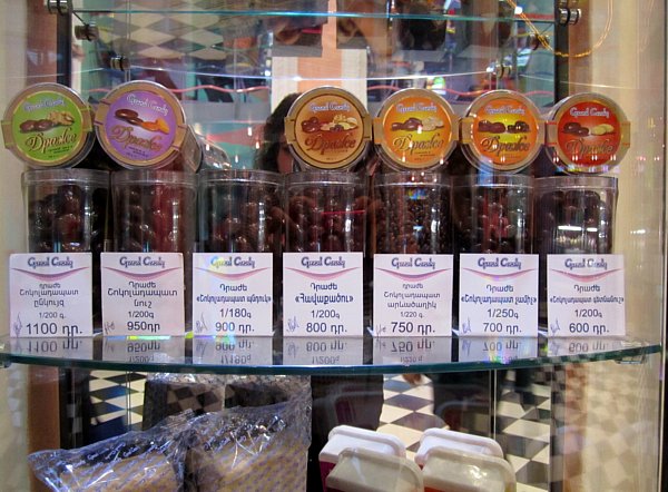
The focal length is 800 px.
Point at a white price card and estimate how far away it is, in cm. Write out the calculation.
Location: (50, 294)
Edge pixels: (49, 253), (52, 336)
Size in pixels = sqrt((52 - 49)^2 + (336 - 253)^2) = 83 px
Actual size: about 7.0 cm
Distance from the camera = focal length * actual size / size in pixels = 800 * 7.0 / 83 = 67.5 cm
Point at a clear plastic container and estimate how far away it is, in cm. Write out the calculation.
Location: (68, 215)
Edge pixels: (49, 169), (99, 318)
Size in pixels = sqrt((99 - 49)^2 + (318 - 169)^2) = 157 px
Actual size: about 13.5 cm
Distance from the camera = focal length * actual size / size in pixels = 800 * 13.5 / 157 = 68.8 cm
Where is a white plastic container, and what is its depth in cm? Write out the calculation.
Location: (455, 444)
Edge pixels: (420, 443), (500, 446)
Size in pixels = sqrt((500 - 420)^2 + (446 - 443)^2) = 80 px
Actual size: about 8.1 cm
Distance from the camera = focal length * actual size / size in pixels = 800 * 8.1 / 80 = 81.0 cm
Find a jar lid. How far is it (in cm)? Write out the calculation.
Location: (140, 125)
Edge pixels: (99, 105), (182, 144)
Size in pixels = sqrt((182 - 99)^2 + (144 - 105)^2) = 92 px
Actual size: about 7.9 cm
Distance from the camera = focal length * actual size / size in pixels = 800 * 7.9 / 92 = 68.7 cm
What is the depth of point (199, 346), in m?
0.656
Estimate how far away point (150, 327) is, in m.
0.672
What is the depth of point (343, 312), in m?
0.669
